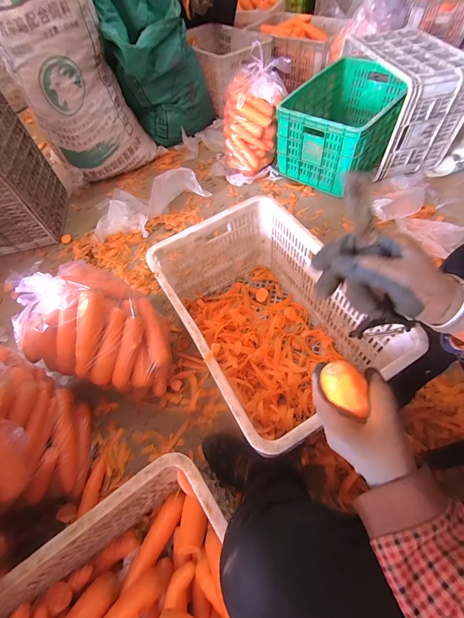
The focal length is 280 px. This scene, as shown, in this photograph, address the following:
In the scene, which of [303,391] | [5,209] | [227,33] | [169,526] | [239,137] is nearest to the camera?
[169,526]

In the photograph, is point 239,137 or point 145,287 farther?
point 239,137

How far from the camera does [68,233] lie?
1.132 meters

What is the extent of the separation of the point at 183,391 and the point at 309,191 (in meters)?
0.910

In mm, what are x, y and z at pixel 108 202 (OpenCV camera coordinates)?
(-467, -404, 1050)

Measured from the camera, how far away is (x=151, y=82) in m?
1.133

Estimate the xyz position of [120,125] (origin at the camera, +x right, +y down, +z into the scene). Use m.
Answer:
(-0.459, -0.756, 1.145)

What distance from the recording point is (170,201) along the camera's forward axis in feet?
3.713

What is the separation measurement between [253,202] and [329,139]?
48.5cm

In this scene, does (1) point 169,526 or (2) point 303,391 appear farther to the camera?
(2) point 303,391

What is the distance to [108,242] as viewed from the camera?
1.035 m

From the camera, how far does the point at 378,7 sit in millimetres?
1824

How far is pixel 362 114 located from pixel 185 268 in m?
1.184

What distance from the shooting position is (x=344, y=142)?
92.9 centimetres

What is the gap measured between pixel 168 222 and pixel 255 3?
162.1cm

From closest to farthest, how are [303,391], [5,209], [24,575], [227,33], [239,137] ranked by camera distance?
[24,575], [303,391], [5,209], [239,137], [227,33]

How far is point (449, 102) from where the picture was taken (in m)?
0.923

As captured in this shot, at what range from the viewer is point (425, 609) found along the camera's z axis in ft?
0.722

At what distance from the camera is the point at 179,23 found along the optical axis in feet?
3.525

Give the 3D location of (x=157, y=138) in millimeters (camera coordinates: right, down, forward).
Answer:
(-358, -824, 1341)

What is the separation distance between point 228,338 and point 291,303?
225mm

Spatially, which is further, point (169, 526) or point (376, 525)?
point (169, 526)

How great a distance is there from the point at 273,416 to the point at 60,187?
1.219 meters
